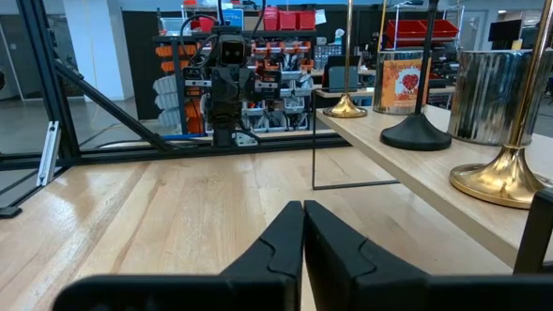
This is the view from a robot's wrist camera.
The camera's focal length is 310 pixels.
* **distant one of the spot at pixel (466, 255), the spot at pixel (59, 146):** The spot at pixel (59, 146).
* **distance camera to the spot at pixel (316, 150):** 77.4cm.
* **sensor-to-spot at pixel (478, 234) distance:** 16.9cm.
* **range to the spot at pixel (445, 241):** 39.5cm.
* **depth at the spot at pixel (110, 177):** 64.7cm.
